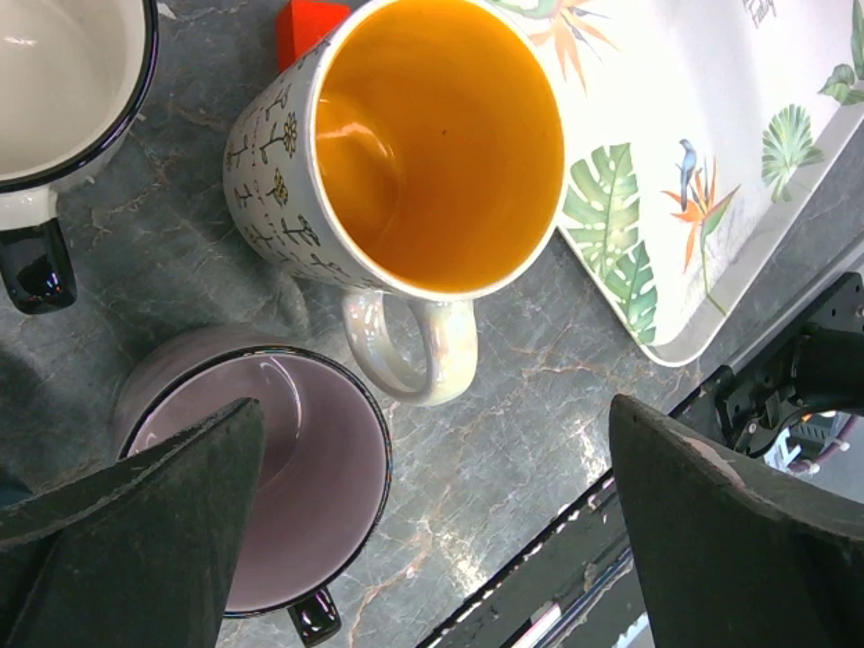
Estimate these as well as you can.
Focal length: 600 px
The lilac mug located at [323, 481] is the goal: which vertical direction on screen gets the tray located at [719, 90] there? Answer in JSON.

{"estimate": "down"}

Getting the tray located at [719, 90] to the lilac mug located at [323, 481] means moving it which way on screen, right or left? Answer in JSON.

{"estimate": "left"}

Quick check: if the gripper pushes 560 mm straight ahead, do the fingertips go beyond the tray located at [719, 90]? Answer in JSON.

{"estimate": true}

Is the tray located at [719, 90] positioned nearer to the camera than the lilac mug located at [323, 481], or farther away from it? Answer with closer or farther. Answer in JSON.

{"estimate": "farther"}

